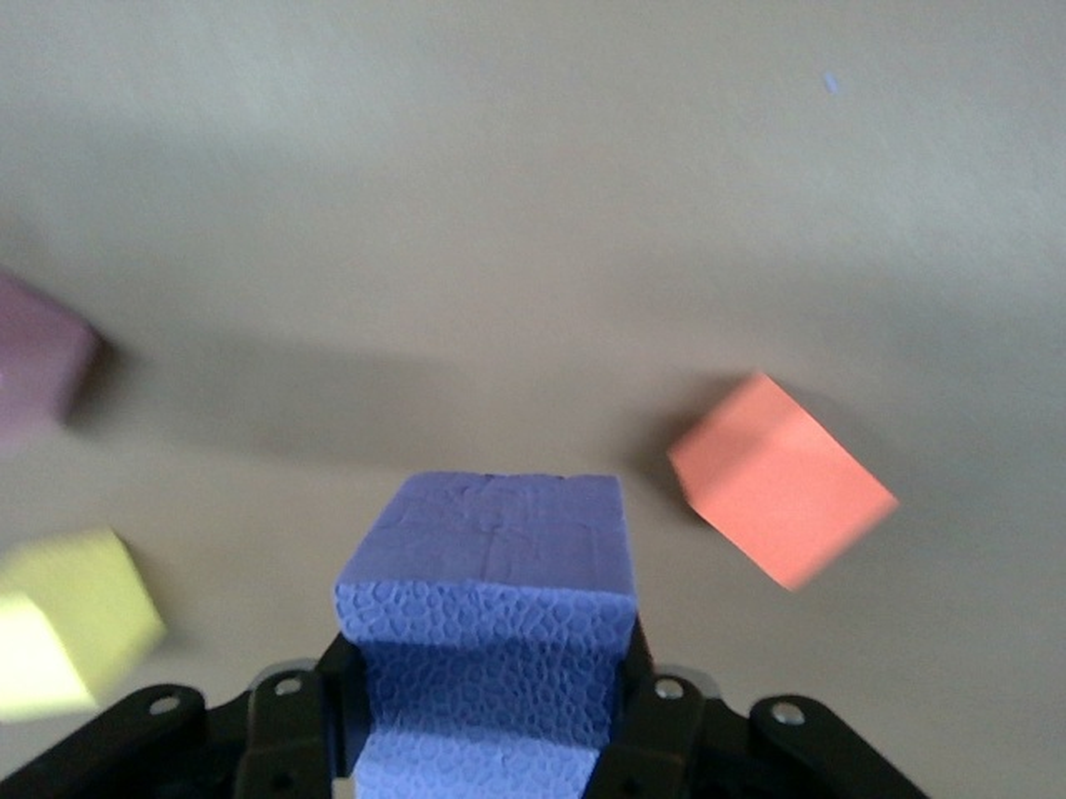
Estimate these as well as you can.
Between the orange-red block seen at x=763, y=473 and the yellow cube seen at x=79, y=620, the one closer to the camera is the orange-red block.
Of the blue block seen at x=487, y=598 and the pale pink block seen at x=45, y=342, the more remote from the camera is the pale pink block.
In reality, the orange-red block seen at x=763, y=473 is 8 cm wide.
